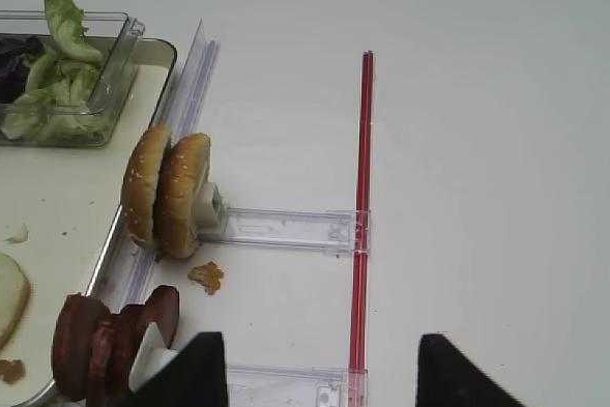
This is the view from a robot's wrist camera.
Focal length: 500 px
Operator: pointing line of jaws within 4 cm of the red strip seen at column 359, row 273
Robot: no
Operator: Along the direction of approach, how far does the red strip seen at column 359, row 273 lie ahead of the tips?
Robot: About 24.3 cm along the axis.
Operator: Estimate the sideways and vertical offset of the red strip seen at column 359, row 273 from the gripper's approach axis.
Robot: Go 3.0 cm right and 9.4 cm down.
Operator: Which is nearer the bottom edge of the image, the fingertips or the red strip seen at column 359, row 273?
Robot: The fingertips are closer to the bottom edge than the red strip seen at column 359, row 273.
